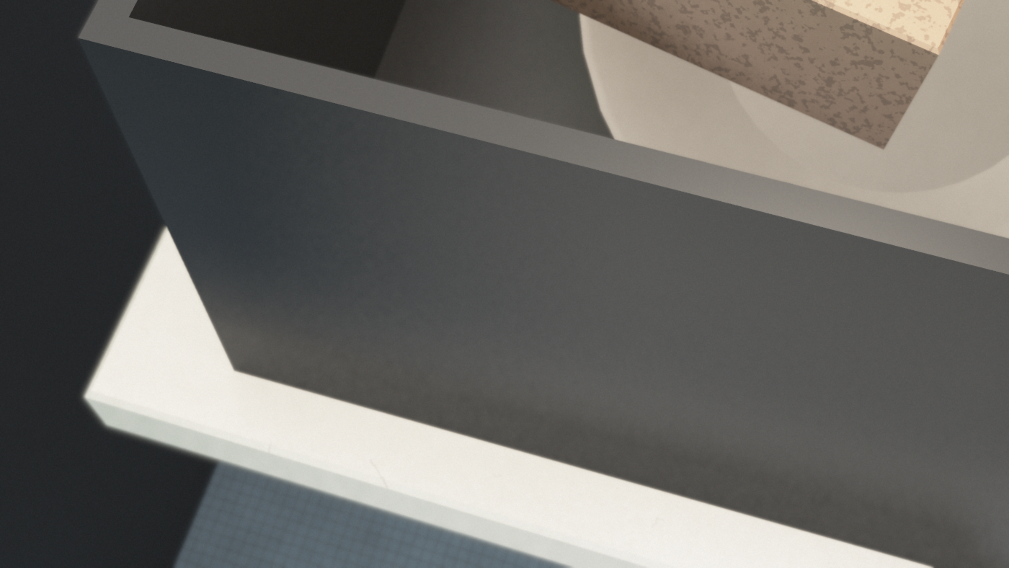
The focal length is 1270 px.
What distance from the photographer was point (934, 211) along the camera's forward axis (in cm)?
37.5

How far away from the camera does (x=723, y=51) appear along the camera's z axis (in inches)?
11.80

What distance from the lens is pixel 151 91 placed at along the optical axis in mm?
255

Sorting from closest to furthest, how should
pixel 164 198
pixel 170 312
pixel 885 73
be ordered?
pixel 885 73
pixel 164 198
pixel 170 312

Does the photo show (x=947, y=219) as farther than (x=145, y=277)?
No

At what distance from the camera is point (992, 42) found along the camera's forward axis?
380 millimetres

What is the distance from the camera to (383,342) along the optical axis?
1.116 feet

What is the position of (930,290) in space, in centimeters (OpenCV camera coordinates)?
(8.0, 0.1, 23.8)

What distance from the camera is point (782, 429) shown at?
0.315 meters

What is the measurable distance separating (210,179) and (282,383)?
12.5 cm

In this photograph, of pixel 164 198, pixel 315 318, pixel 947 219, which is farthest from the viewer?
pixel 947 219

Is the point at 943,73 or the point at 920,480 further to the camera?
the point at 943,73

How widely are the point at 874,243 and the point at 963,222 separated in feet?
0.526

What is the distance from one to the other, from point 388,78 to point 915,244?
252 millimetres

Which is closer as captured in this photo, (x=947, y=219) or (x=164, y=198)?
(x=164, y=198)

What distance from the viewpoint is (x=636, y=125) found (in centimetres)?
35.7

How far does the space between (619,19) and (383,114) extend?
0.306 feet

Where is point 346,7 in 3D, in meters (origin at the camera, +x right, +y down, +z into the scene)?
(-0.048, -0.084, 0.388)

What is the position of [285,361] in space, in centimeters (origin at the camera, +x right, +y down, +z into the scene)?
(-6.5, 2.3, 37.6)

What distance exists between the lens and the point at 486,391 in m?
0.350

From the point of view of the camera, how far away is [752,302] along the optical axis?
0.261 m

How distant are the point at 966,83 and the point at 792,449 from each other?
13.3 centimetres

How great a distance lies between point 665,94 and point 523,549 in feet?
0.485
